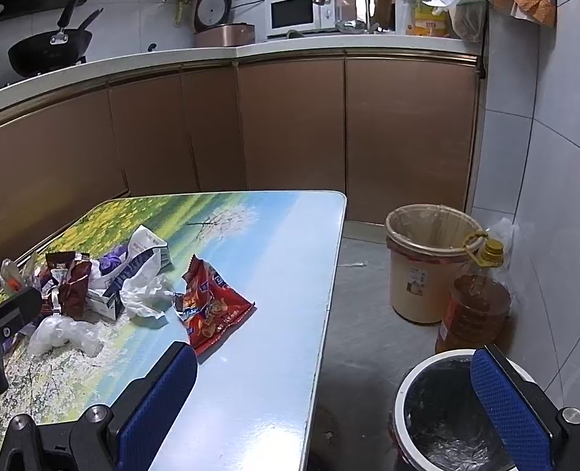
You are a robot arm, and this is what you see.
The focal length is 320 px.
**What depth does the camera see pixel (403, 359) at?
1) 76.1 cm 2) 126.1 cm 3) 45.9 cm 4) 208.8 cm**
1)

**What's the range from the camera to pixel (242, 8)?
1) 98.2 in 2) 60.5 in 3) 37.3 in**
2)

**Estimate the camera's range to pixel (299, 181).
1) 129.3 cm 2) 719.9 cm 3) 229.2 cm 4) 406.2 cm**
1)

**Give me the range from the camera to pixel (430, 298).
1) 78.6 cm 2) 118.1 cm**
1)

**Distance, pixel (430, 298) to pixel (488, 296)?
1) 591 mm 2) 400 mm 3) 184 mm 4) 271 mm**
3)

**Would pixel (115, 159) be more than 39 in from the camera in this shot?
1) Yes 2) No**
2)

